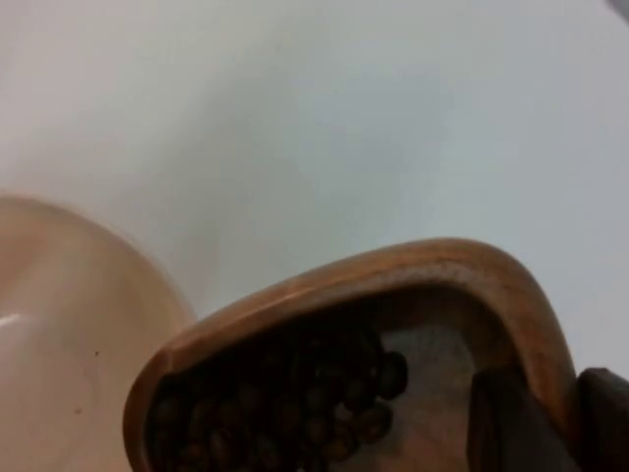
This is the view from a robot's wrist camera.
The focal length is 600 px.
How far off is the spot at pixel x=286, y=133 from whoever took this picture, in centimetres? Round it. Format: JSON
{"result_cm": 39}
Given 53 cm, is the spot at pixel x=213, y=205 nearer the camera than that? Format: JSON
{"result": true}
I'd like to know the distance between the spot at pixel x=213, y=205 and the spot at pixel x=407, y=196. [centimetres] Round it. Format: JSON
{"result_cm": 13}
